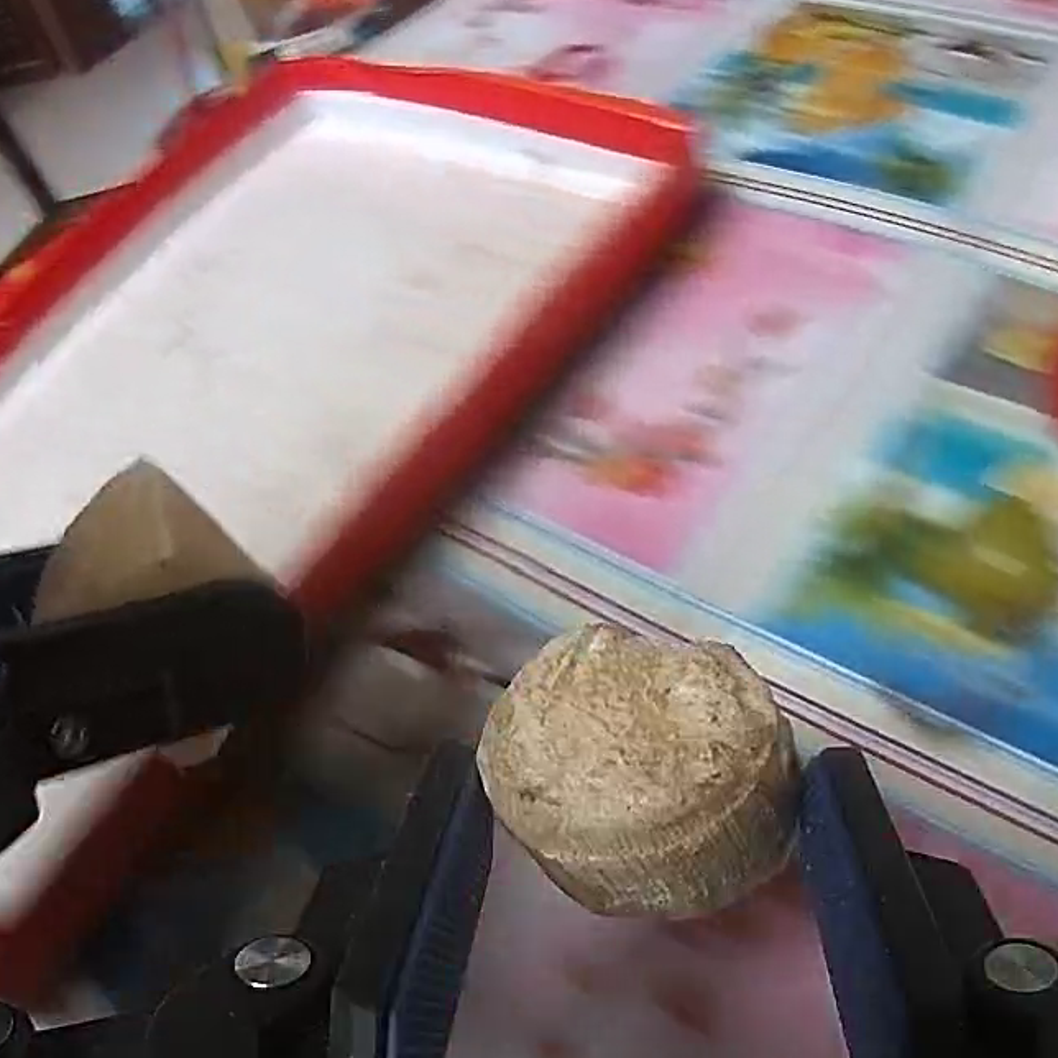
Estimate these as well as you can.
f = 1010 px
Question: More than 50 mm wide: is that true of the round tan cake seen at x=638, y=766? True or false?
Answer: false

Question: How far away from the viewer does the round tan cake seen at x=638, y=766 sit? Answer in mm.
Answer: approx. 120 mm

